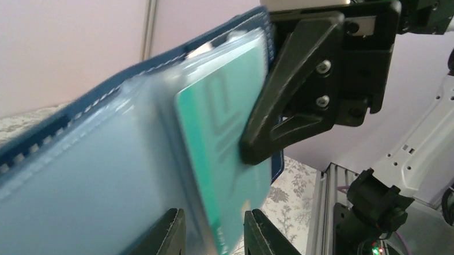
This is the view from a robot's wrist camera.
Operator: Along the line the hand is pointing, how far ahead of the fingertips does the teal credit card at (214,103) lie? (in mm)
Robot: 11 millimetres.
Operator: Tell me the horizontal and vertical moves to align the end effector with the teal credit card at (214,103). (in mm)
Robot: Correction is 1 millimetre to the left and 44 millimetres up.
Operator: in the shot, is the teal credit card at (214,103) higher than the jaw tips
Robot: Yes.
